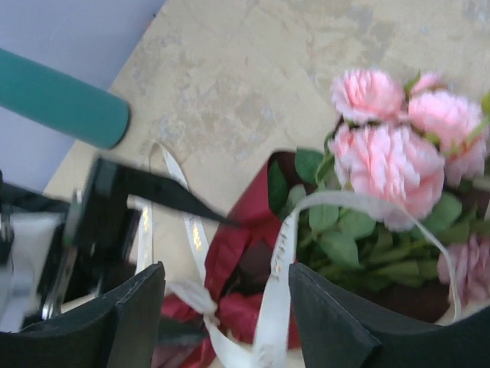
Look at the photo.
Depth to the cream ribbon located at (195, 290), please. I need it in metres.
0.353 metres
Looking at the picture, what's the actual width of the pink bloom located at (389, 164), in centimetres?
5.4 centimetres
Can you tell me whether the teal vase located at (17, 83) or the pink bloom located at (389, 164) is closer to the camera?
The pink bloom
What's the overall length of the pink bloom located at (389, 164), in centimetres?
9.0 centimetres
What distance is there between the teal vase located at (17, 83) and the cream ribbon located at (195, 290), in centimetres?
37.3 centimetres
